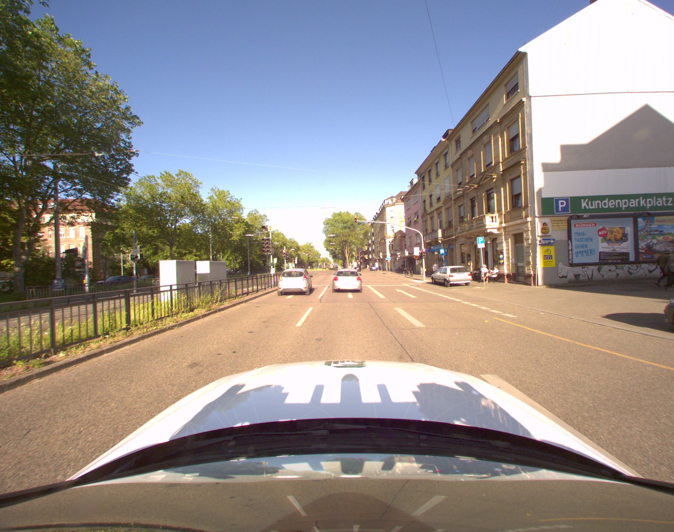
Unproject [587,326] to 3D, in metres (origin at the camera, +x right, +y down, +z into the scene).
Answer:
(6.23, 1.56, 6.40)

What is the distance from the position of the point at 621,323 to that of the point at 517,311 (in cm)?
243

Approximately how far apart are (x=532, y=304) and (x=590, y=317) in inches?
93.2

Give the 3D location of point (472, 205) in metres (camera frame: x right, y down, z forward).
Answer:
(11.33, -5.11, 21.91)

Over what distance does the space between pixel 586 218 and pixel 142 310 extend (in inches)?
844

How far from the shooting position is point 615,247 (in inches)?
581

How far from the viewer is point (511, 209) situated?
668 inches

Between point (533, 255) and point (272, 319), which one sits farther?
point (533, 255)

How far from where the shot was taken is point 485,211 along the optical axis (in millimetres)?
19599

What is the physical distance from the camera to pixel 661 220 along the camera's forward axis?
582 inches

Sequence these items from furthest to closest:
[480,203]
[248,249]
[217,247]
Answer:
[248,249] > [217,247] > [480,203]

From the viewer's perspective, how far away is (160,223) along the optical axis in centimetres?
3624

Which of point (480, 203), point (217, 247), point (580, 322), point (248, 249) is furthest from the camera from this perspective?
point (248, 249)

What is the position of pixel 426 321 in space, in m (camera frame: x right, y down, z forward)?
(2.36, 1.56, 6.98)

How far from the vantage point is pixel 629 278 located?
48.7 feet

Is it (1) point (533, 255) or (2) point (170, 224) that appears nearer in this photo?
(1) point (533, 255)

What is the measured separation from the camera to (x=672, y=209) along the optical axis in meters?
14.8

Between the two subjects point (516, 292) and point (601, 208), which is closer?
point (516, 292)

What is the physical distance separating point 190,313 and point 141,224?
39230mm

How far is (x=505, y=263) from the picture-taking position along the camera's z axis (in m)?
17.5

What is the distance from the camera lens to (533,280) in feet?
50.0

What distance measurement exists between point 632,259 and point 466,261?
33.1ft

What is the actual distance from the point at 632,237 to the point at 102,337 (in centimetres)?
2400
